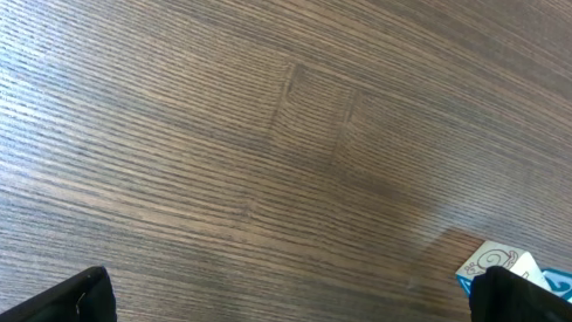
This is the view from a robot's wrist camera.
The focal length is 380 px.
Query: How far into the scene is the point at (x=456, y=54), counting from the camera (cm)? Use a full sentence.
Result: The point at (x=456, y=54) has a depth from the camera of 22.1 cm.
Query: I'm trying to tell which is farther from the camera, the point at (x=41, y=240) or the point at (x=533, y=266). Use a full sentence.
Result: Between the point at (x=41, y=240) and the point at (x=533, y=266), the greater distance from the camera belongs to the point at (x=533, y=266).
Query: Along the optical axis, what's the offset from the point at (x=246, y=268) to the point at (x=489, y=40) (cm)? Use a full sentence.
Result: Seen from the camera, the point at (x=489, y=40) lies further off than the point at (x=246, y=268) by about 4.4 cm.
Query: The point at (x=463, y=128) — depth (cm)? Use a full sentence.
Result: The distance between the lens and the point at (x=463, y=128) is 22.2 cm.
Query: Judging from the image, how far is the point at (x=41, y=240) from the point at (x=533, y=266) (cm)? Use a full sentence.
Result: The distance of the point at (x=41, y=240) from the point at (x=533, y=266) is about 23.8 cm.
